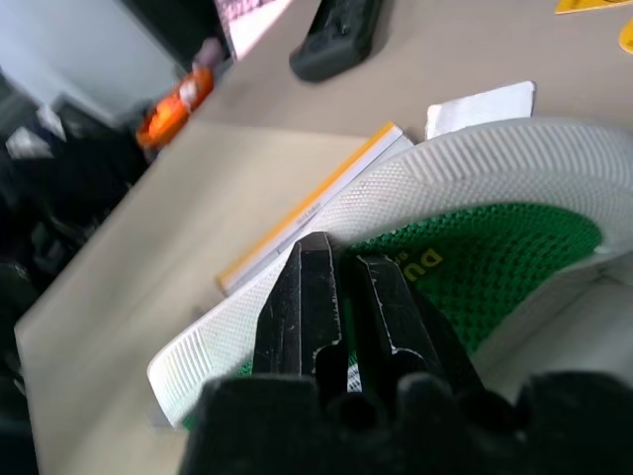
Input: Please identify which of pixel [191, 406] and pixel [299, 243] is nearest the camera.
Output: Pixel [299, 243]
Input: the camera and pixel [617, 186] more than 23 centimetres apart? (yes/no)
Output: No
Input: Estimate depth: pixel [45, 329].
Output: 49.9 centimetres
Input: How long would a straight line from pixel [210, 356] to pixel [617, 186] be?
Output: 12.1 centimetres
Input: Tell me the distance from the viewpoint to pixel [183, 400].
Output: 12.2 centimetres
